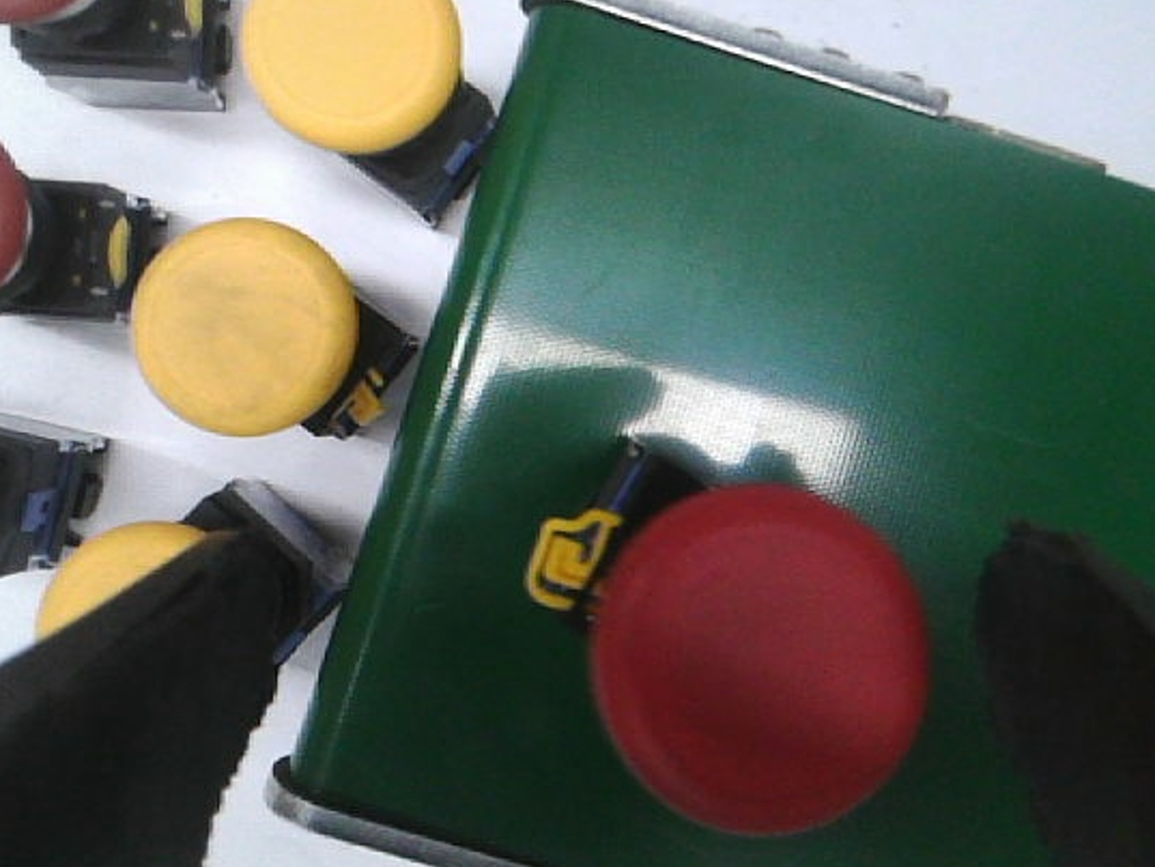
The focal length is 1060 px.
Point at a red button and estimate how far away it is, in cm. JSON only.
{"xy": [756, 655], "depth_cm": 13.9}
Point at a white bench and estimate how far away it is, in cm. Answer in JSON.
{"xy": [1151, 18], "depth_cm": 27.4}
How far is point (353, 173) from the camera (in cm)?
25.7
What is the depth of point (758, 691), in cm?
13.9
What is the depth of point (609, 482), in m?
0.188
